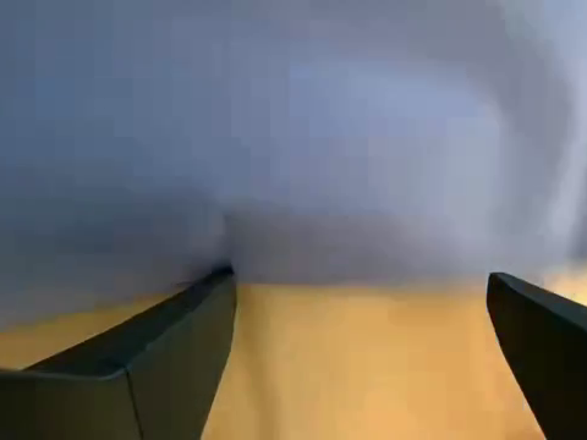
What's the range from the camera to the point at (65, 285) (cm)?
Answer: 9.3
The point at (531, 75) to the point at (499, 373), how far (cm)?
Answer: 10.2
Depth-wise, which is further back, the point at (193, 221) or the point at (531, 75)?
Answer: point at (531, 75)
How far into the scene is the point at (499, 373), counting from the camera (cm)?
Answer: 13.1
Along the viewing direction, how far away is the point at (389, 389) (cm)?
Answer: 12.0
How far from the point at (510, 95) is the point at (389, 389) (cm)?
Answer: 10.1
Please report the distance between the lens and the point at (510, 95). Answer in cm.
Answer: 12.1
